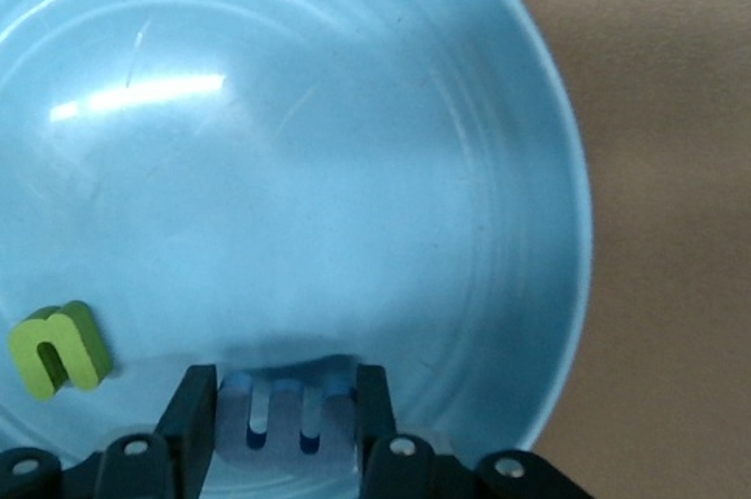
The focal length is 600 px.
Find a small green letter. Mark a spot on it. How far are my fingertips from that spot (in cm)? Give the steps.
Where the fingertips would meet: pixel (283, 421), depth: about 16.4 cm
Small green letter: pixel (56, 346), depth: about 16.1 cm
Ahead = object depth - fingertip depth = 16.1 - 16.4 = -0.3 cm
Right of the fingertips: about -6.1 cm
Down from the fingertips: about -2.1 cm
Distance = sqrt(ahead^2 + right^2 + down^2) = sqrt((-0.3)^2 + (-6.1)^2 + (-2.1)^2) = 6.5 cm
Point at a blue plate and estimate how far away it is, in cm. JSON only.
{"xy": [183, 75], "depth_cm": 15.1}
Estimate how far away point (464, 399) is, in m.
0.15
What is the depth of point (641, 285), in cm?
15.7
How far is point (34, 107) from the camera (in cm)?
15.6
